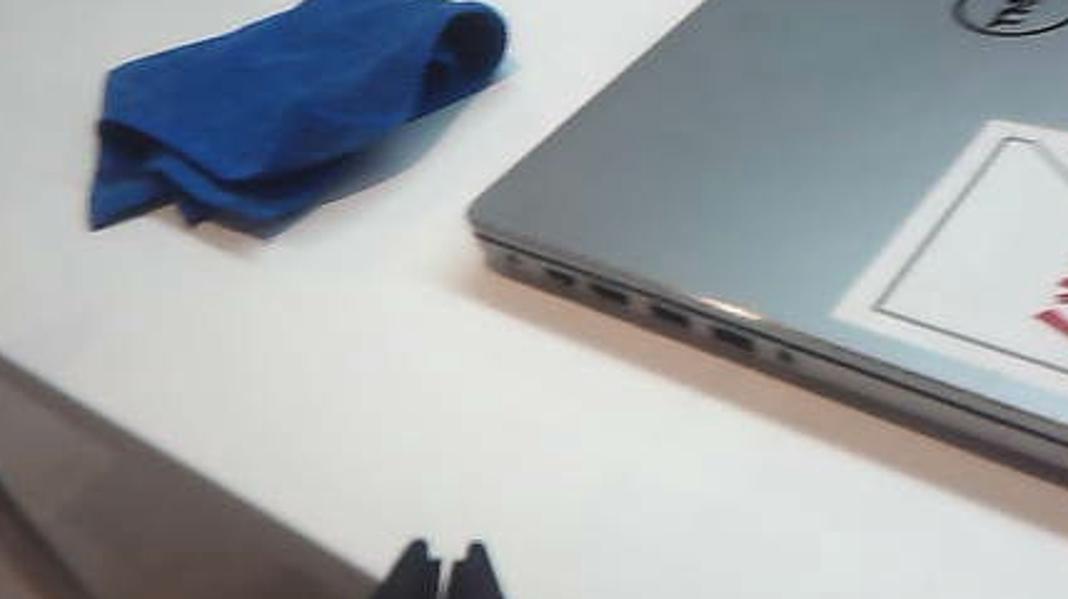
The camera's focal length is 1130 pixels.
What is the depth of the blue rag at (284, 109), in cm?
48.1
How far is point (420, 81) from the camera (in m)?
0.462
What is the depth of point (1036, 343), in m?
0.254
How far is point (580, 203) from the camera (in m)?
0.348
